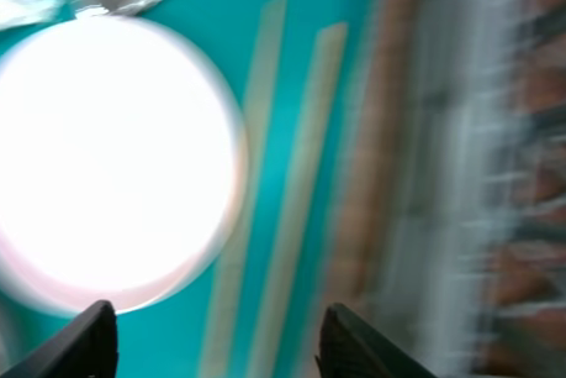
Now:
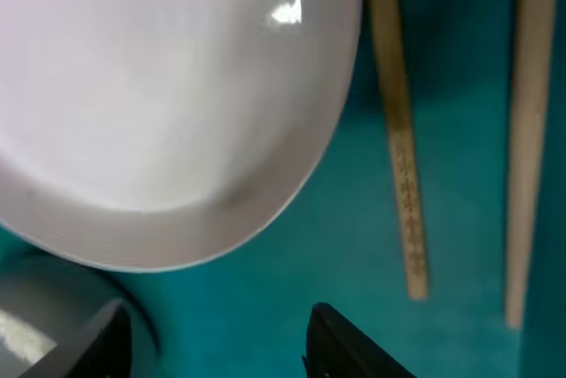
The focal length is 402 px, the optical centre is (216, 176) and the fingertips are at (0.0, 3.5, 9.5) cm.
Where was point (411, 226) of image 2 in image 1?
[217, 333]
